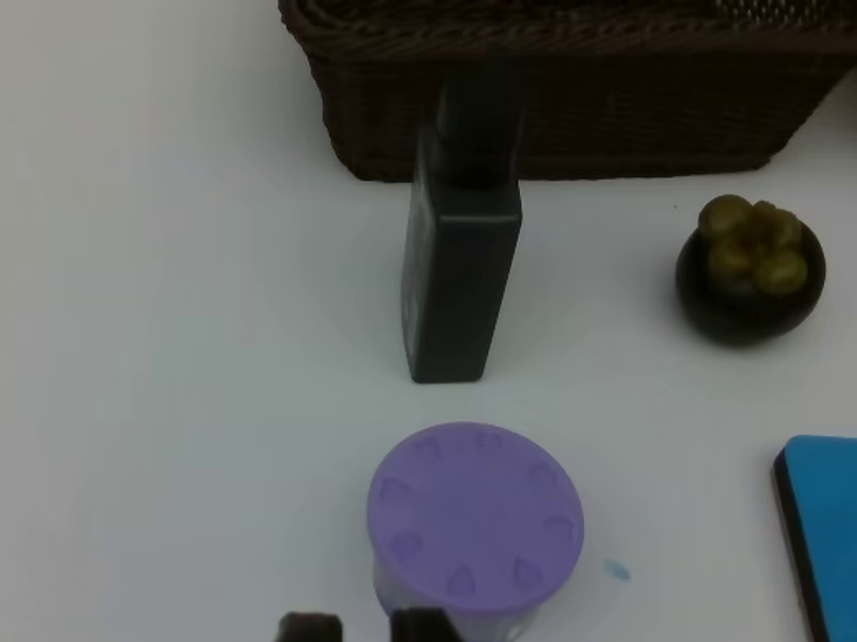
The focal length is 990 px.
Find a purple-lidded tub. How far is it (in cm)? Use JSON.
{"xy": [474, 514], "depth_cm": 35.0}
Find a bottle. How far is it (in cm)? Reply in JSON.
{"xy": [464, 226], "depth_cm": 36.8}
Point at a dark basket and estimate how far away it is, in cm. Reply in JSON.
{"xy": [639, 86], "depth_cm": 46.3}
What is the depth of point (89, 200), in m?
0.51
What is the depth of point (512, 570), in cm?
33.9
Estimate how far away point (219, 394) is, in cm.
44.3
